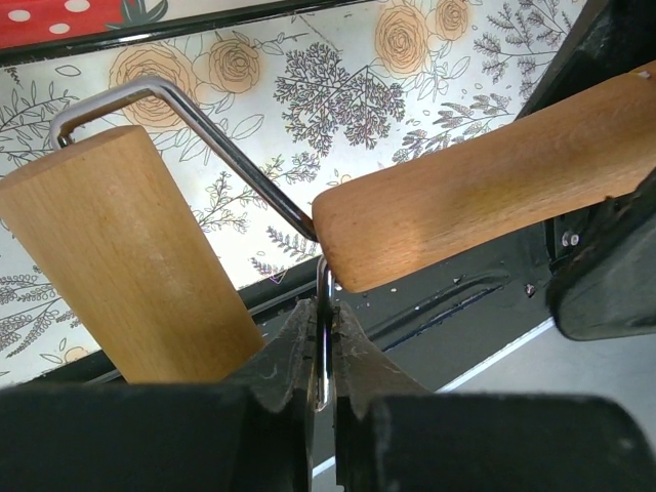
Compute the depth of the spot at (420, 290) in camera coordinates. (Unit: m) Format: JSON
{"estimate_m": 0.32}

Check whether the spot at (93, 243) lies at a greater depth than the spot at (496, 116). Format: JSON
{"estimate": false}

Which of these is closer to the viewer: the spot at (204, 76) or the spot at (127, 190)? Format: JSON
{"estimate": "spot at (127, 190)"}

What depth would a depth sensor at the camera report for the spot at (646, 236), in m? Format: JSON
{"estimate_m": 0.07}

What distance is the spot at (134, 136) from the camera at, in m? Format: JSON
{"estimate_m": 0.10}

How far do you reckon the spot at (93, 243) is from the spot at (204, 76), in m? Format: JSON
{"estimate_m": 0.15}

